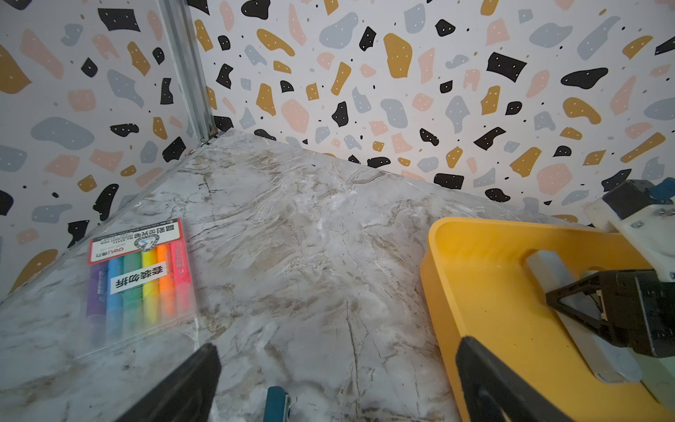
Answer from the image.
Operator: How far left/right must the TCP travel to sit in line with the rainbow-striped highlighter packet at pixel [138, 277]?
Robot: Left: 0.205 m.
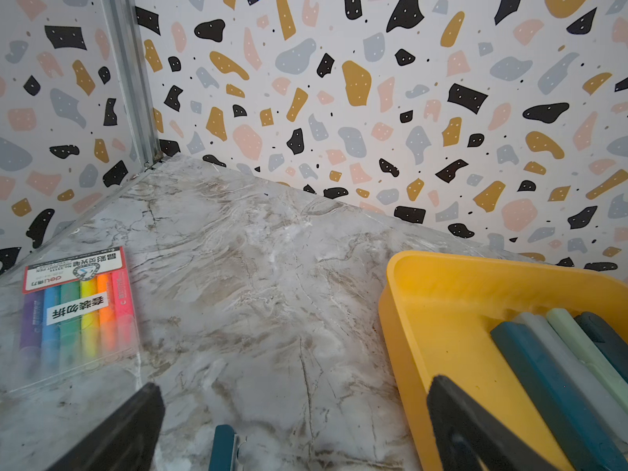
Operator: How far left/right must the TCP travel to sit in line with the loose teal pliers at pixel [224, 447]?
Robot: Left: 0.049 m.
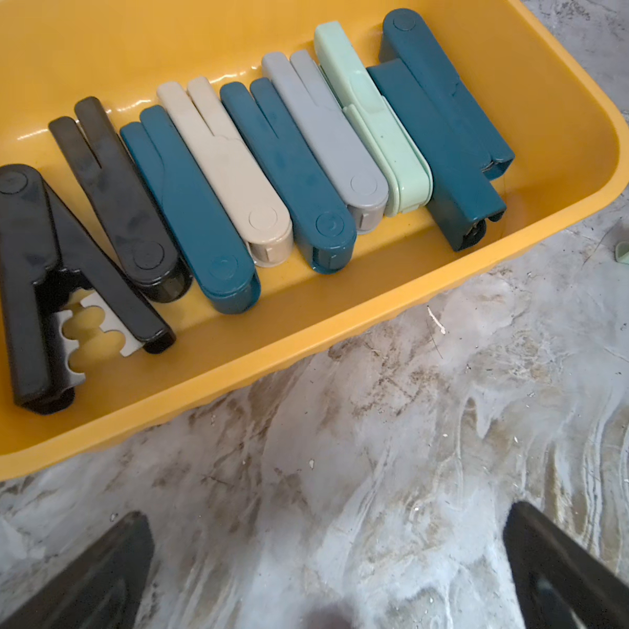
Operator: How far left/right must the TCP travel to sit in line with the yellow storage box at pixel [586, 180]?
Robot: Right: 0.144 m.
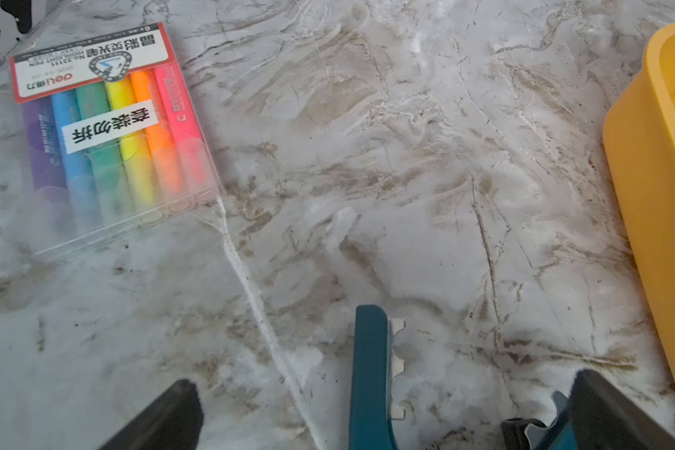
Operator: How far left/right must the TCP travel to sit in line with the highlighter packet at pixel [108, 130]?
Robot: Left: 0.158 m.
